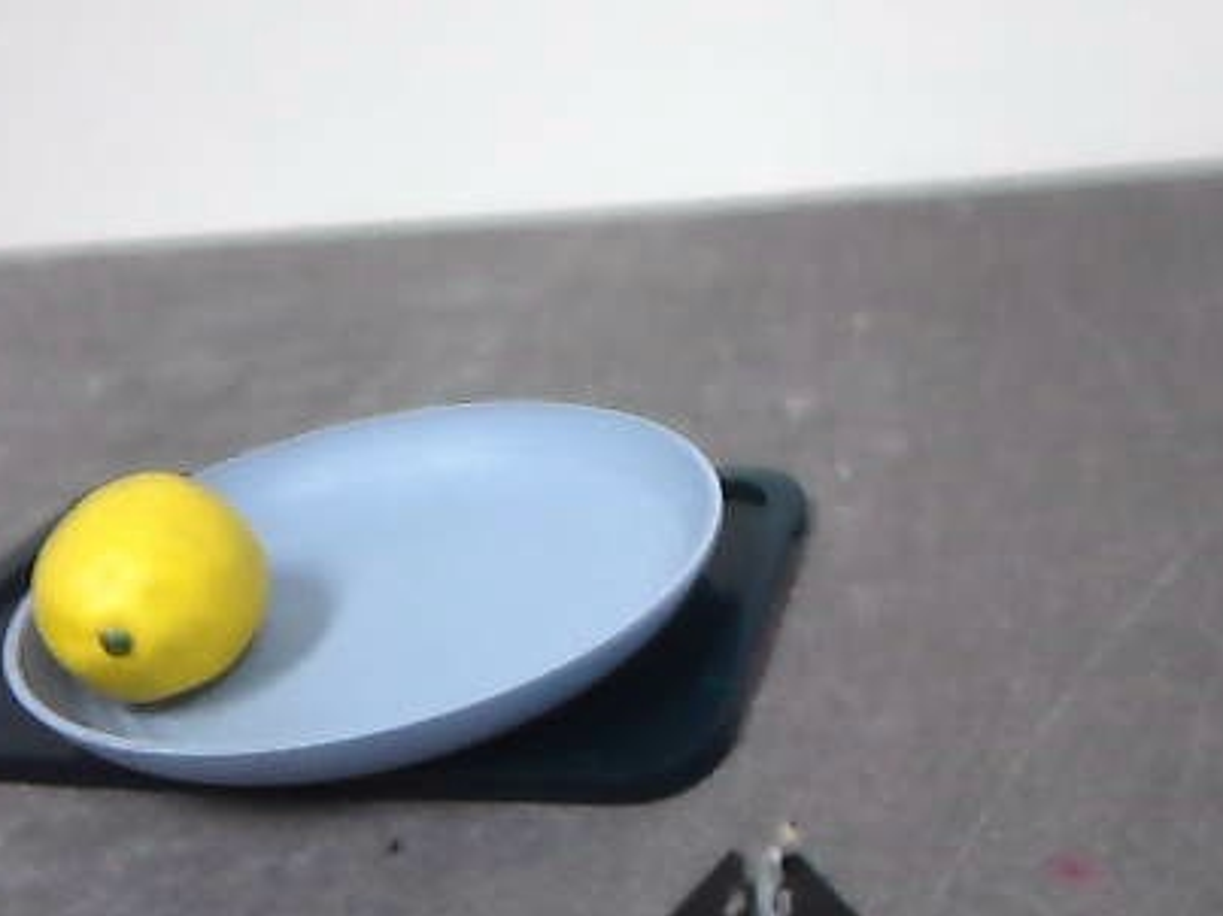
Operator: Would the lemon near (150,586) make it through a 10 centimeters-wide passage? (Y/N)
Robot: Y
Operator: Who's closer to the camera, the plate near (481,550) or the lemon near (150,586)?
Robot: The lemon, I think.
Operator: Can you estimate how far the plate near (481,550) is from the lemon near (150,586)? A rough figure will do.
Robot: My estimate is 10 centimeters.
